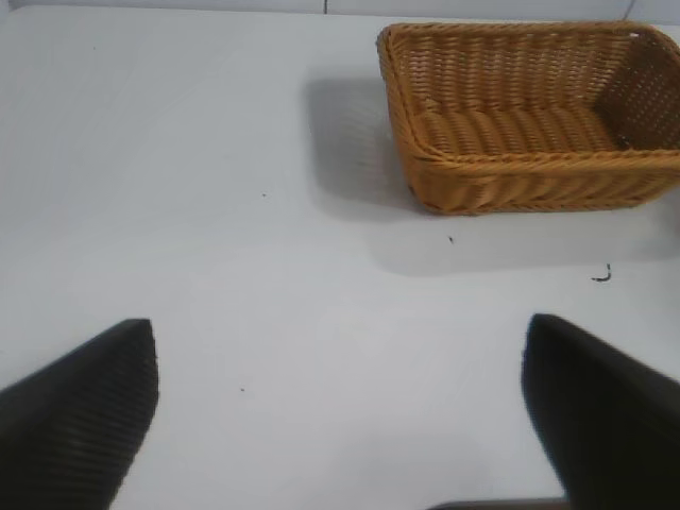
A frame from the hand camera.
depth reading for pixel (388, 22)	62 centimeters
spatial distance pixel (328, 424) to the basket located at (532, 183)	22 centimeters
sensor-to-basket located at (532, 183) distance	40 centimeters
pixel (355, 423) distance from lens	34 centimeters
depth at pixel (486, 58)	49 centimeters
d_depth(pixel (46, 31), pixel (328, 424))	21 centimeters
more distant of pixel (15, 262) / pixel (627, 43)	pixel (627, 43)
